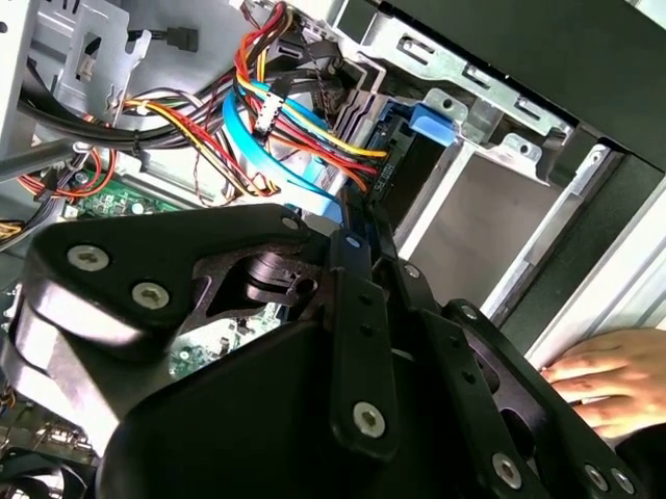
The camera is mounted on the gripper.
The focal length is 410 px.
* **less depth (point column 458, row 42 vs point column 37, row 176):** Point column 458, row 42.
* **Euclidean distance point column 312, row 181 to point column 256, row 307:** 13.4 cm.
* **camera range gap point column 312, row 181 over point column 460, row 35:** 10.3 cm.
